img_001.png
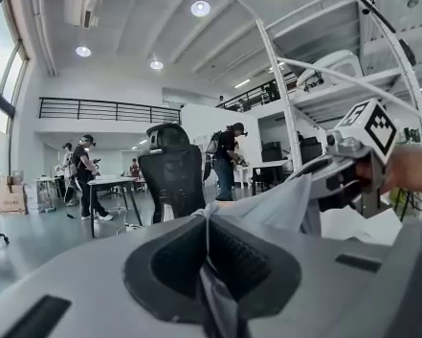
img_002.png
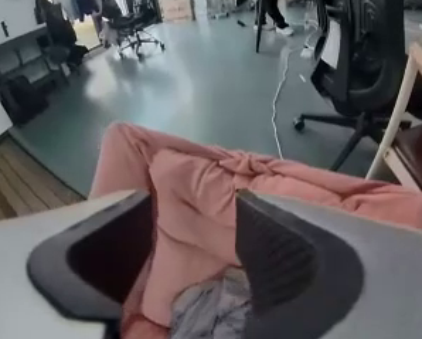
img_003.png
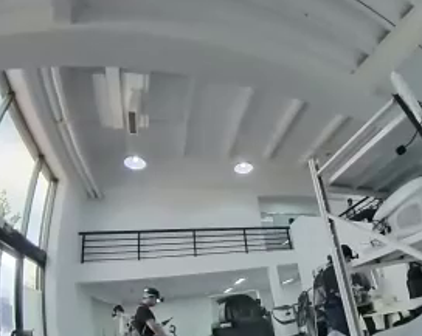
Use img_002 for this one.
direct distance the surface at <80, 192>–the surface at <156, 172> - 1.0 meters
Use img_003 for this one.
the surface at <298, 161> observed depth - 8.4 meters
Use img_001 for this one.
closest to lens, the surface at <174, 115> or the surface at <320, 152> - The surface at <320, 152>
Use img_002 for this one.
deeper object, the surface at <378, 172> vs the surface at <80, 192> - The surface at <80, 192>
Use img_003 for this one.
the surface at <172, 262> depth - 6.5 meters
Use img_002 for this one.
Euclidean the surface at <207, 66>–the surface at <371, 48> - 1.7 meters
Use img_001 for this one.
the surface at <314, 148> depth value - 2.6 meters
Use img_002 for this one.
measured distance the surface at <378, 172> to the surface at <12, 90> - 2.5 meters
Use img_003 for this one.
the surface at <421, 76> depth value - 1.5 meters
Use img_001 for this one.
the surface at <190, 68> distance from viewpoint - 6.6 meters
